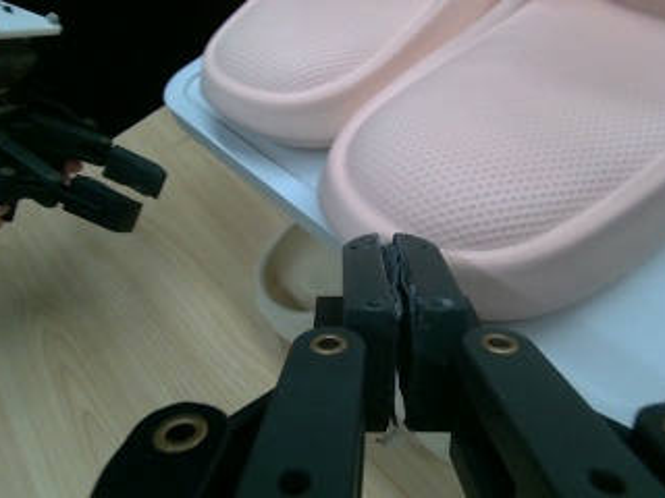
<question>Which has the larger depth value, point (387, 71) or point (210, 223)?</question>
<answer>Point (210, 223).</answer>
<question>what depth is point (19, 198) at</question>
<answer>10.0 inches.</answer>
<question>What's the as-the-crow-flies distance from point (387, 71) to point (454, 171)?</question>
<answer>2.7 inches.</answer>
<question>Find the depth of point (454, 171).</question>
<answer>5.7 inches.</answer>
